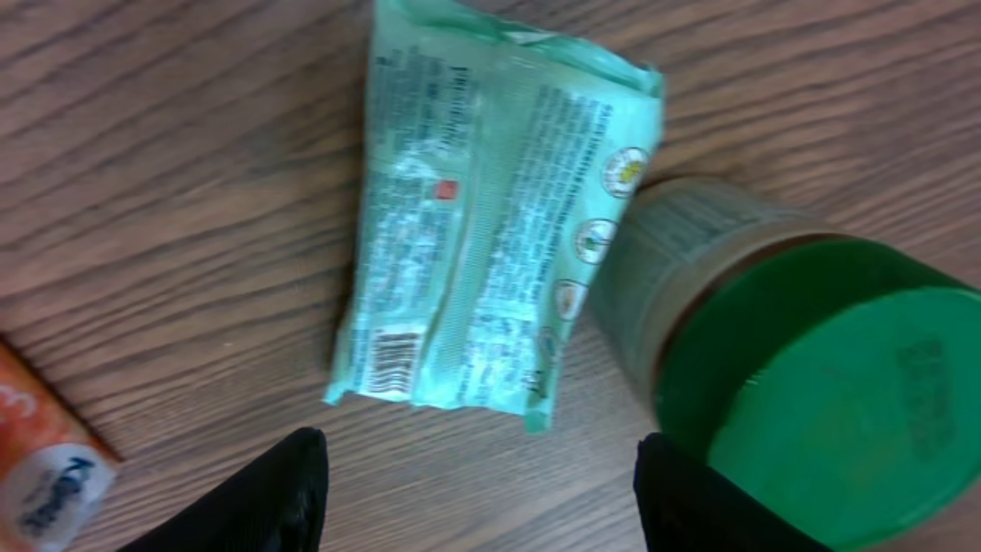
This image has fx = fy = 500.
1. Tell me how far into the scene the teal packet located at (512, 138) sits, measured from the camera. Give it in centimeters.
11.8 cm
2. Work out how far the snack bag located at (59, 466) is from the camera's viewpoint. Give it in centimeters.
15.3 cm
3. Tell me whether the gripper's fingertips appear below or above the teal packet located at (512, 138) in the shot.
below
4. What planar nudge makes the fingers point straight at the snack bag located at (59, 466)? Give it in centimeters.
left: 13.3 cm / down: 4.7 cm
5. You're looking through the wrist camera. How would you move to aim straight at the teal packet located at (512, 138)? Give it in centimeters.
right: 0.6 cm / up: 5.1 cm
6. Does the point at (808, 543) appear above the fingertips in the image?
no
